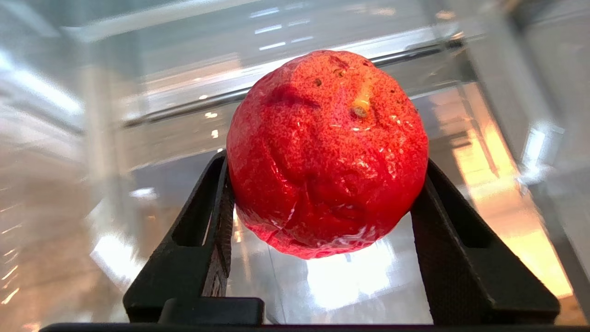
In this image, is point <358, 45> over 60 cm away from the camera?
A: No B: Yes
A: No
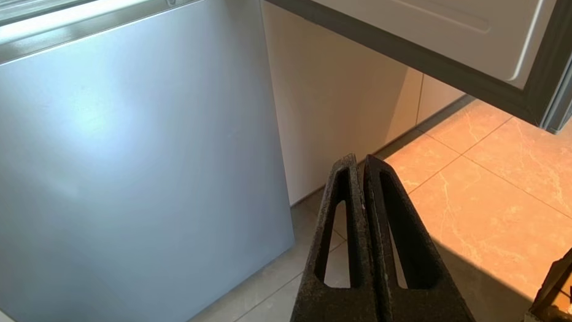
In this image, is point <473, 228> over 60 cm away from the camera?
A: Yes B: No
A: Yes
